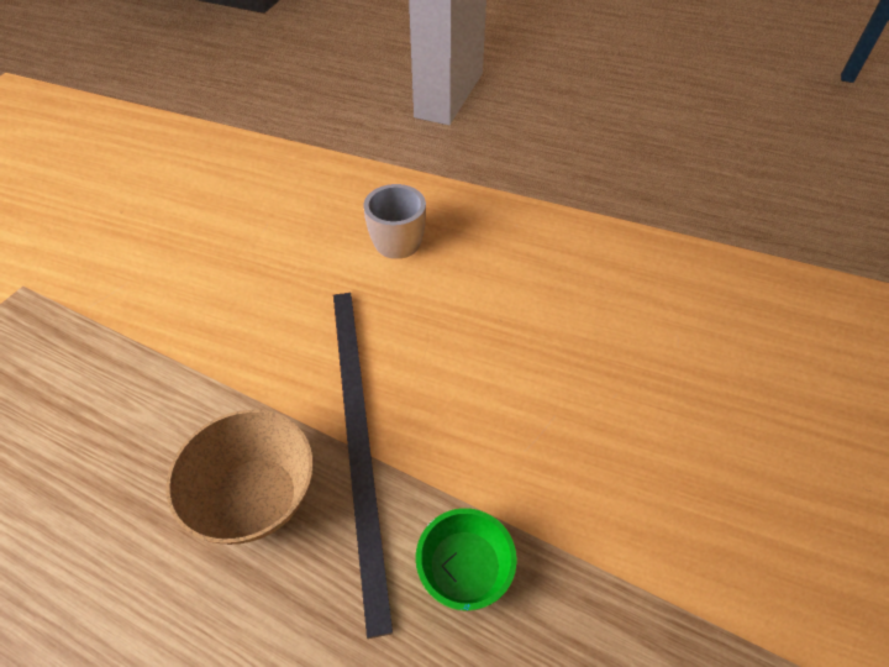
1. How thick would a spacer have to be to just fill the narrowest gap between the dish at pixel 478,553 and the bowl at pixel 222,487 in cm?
6.9
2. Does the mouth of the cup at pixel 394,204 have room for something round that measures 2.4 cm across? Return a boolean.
True
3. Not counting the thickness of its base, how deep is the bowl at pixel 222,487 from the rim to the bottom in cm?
3.4
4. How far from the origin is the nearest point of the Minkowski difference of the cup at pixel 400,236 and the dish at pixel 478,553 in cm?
22.1
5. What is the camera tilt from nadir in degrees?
38
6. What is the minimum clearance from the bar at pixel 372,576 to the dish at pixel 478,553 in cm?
2.1
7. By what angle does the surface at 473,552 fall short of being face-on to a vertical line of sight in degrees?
0
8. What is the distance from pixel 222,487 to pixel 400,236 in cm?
22.4
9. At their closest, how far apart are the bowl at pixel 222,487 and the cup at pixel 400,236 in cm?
17.3
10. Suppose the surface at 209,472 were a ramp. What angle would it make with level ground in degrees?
61
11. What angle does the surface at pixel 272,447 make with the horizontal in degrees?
61
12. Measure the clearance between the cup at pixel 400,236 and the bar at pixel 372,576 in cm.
4.7
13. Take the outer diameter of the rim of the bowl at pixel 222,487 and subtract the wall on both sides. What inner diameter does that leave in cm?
7.8
